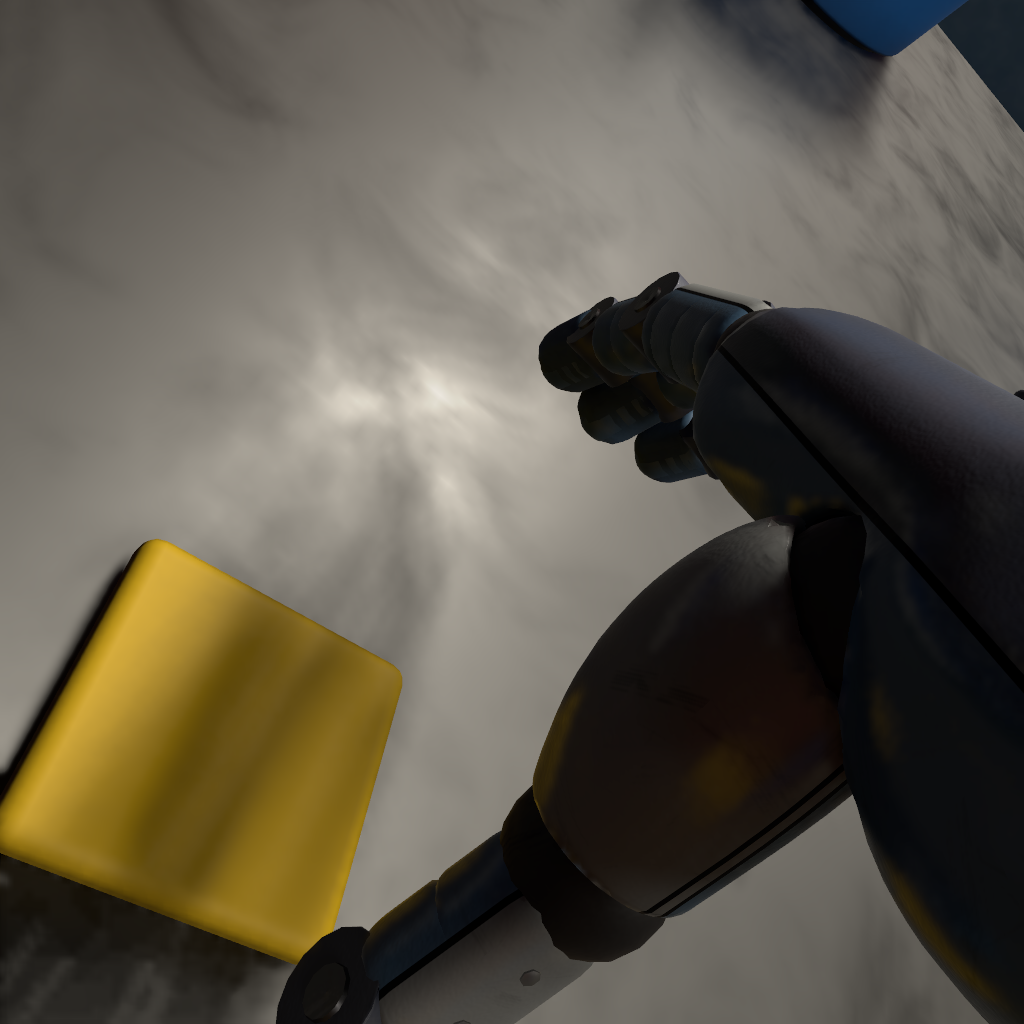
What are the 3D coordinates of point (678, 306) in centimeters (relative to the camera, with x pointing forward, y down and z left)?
(14.3, -3.1, -2.5)

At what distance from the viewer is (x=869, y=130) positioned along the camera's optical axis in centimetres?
65.5

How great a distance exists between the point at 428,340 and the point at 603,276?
0.332 ft

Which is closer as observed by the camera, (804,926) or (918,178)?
(804,926)

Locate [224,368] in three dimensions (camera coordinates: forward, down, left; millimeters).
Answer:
(217, -33, 65)

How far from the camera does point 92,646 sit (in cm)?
16.3

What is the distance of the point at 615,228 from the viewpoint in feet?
1.193

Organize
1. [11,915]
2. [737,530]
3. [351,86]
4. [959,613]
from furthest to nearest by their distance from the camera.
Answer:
1. [351,86]
2. [11,915]
3. [737,530]
4. [959,613]

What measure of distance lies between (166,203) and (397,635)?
0.383 feet

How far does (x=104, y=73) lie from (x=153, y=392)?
9.1 cm

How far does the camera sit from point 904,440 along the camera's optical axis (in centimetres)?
8.1

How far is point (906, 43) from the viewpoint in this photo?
2.456 ft

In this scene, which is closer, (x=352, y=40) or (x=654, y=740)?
(x=654, y=740)

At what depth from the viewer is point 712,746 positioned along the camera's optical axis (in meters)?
0.080

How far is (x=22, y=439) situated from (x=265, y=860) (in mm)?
90

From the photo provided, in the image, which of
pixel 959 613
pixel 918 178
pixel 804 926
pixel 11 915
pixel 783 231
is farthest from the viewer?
pixel 918 178

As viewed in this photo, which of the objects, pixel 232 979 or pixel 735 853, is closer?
pixel 735 853

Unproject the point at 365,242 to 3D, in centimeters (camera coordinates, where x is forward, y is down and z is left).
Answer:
(26.7, -7.5, 4.1)

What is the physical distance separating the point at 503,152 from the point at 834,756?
29.8 cm

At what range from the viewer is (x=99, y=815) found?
150mm

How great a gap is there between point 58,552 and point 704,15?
50.4 centimetres

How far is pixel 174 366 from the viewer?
8.21 inches

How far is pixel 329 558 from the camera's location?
212 mm
